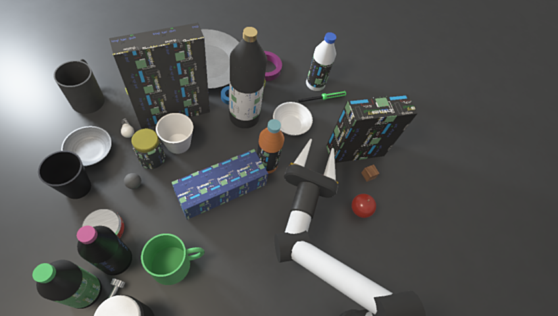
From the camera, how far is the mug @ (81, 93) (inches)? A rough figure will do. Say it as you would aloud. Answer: thirty-six inches
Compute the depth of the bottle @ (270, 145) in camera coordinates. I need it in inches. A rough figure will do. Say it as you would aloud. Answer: thirty-three inches
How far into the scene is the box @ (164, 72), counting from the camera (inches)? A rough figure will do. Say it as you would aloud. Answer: thirty-three inches
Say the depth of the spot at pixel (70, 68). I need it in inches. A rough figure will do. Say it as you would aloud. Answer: thirty-seven inches
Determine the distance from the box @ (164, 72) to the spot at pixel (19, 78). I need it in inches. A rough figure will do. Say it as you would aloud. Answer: twenty inches
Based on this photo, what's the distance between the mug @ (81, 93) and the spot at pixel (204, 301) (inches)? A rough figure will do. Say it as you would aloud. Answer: twenty-four inches
